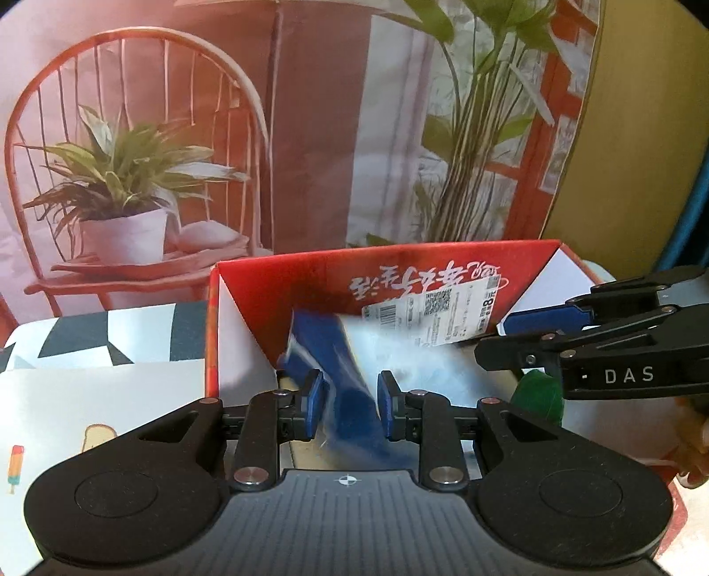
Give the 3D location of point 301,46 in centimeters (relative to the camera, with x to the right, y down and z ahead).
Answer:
(-5.1, -28.3, 29.1)

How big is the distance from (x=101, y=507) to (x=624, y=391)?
0.547 feet

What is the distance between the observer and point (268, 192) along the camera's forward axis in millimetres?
409

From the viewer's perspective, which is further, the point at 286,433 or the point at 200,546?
the point at 286,433

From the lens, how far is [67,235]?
346 millimetres

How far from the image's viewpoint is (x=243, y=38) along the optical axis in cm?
26.7

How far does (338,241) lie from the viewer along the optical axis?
0.487m

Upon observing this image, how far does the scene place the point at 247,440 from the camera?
7.1 centimetres

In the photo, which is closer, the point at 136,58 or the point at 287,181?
the point at 136,58

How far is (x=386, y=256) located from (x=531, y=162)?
1.366 ft

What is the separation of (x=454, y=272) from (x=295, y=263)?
125mm

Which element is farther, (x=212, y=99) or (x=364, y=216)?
(x=364, y=216)

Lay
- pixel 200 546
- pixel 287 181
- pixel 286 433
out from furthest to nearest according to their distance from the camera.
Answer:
pixel 287 181
pixel 286 433
pixel 200 546

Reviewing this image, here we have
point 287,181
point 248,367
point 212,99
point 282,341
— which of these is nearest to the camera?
point 248,367

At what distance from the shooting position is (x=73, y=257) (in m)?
0.372

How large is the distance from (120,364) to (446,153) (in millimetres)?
485

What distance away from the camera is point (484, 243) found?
0.243 meters

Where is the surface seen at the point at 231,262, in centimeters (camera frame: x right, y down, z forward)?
(-7.2, -2.2, 19.7)

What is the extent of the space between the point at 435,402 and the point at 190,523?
0.075m

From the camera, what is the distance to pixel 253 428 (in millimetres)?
77

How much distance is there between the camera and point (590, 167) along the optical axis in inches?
18.55

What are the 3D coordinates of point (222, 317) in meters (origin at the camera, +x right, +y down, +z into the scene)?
(-0.070, 0.011, 0.175)

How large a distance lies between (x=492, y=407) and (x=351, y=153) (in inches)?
15.11
